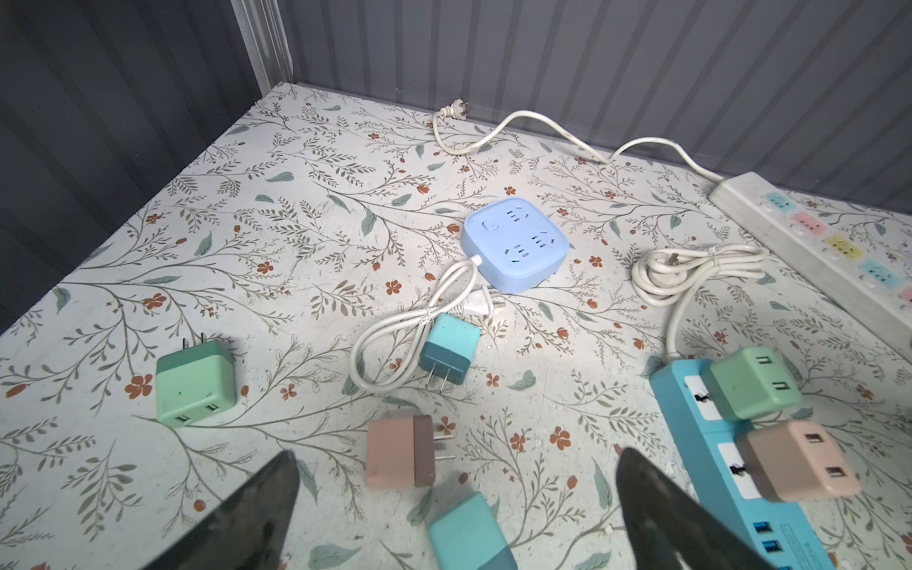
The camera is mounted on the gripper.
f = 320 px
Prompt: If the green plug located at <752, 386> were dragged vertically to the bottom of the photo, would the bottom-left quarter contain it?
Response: No.

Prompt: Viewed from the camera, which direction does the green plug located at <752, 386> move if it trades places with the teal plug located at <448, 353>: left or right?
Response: Left.

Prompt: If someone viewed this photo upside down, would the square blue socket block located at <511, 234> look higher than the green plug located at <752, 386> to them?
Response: No.

